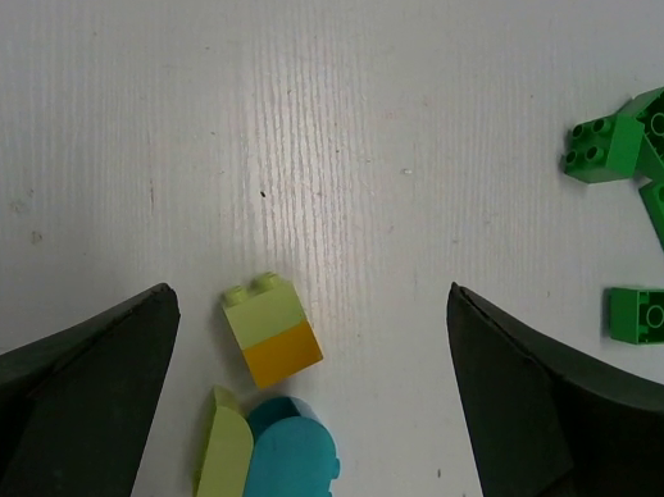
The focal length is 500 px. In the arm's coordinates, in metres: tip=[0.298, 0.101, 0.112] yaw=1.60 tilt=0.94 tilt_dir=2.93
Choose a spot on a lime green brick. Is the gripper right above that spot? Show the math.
Lime green brick: pixel (262, 310)
Where the gripper would land: (265, 281)
Error right in the image ≈ -0.002 m
Error up in the image ≈ -0.013 m
Image right, in the arm's axes = (cos(yaw), sin(yaw)) = (cos(1.60), sin(1.60)) = (-0.029, 1.000)
Image up, in the arm's axes = (-sin(yaw), cos(yaw)) = (-1.000, -0.029)
Move = error right × image right + error up × image up = -0.002 × (-0.029, 1.000) + (-0.013) × (-1.000, -0.029) = (0.013, -0.002) m
Goal = tip + move = (0.298, 0.101) + (0.013, -0.002) = (0.311, 0.099) m
Distance to move = √(0.013² + (-0.002)²) = 0.013 m
Lined up (within 0.02 m)? 0.013 < 0.02, so yes
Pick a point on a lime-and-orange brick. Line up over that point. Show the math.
Lime-and-orange brick: pixel (273, 333)
Where the gripper would land: (265, 281)
Error right in the image ≈ 0.003 m
Error up in the image ≈ -0.023 m
Image right, in the arm's axes = (cos(yaw), sin(yaw)) = (cos(1.60), sin(1.60)) = (-0.029, 1.000)
Image up, in the arm's axes = (-sin(yaw), cos(yaw)) = (-1.000, -0.029)
Move = error right × image right + error up × image up = 0.003 × (-0.029, 1.000) + (-0.023) × (-1.000, -0.029) = (0.023, 0.004) m
Goal = tip + move = (0.298, 0.101) + (0.023, 0.004) = (0.321, 0.105) m
Distance to move = √(0.023² + 0.004²) = 0.023 m
Lined up to begin with (within 0.02 m)? 0.023 ≥ 0.02, so no
